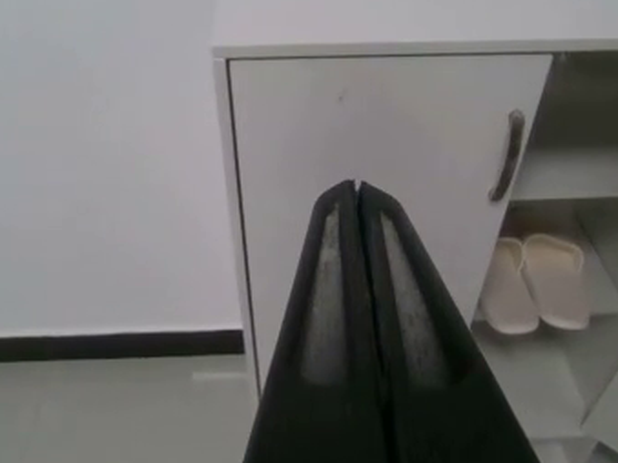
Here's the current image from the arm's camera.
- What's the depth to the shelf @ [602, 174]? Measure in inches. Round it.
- Along the camera's viewing axis, the shelf @ [602, 174] is 26 inches out.
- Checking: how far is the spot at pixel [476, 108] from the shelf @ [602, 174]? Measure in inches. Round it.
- The vector from the spot at pixel [476, 108] to the shelf @ [602, 174] has a length of 11 inches.
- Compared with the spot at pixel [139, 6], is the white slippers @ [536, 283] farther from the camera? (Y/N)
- Y
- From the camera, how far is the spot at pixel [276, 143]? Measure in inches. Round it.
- The spot at pixel [276, 143] has a depth from the camera of 19 inches.
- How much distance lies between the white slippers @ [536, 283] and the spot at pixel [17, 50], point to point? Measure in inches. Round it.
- Measured point to point, the white slippers @ [536, 283] and the spot at pixel [17, 50] are 28 inches apart.
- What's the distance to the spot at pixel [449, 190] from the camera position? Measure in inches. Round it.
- Relative to the camera, the spot at pixel [449, 190] sits at a depth of 21 inches.
